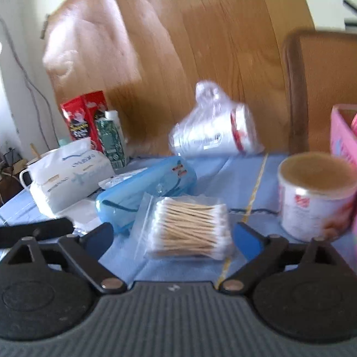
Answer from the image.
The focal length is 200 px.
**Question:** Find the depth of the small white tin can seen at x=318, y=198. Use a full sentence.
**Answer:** In camera coordinates, the small white tin can seen at x=318, y=198 has a depth of 130 millimeters.

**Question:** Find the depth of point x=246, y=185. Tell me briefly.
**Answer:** In camera coordinates, point x=246, y=185 has a depth of 265 millimeters.

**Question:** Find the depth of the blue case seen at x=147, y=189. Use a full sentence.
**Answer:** In camera coordinates, the blue case seen at x=147, y=189 has a depth of 246 millimeters.

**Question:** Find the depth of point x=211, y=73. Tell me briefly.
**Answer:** In camera coordinates, point x=211, y=73 has a depth of 382 millimeters.

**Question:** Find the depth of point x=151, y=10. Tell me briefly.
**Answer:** In camera coordinates, point x=151, y=10 has a depth of 341 millimeters.

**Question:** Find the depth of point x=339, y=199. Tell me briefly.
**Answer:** In camera coordinates, point x=339, y=199 has a depth of 121 millimeters.

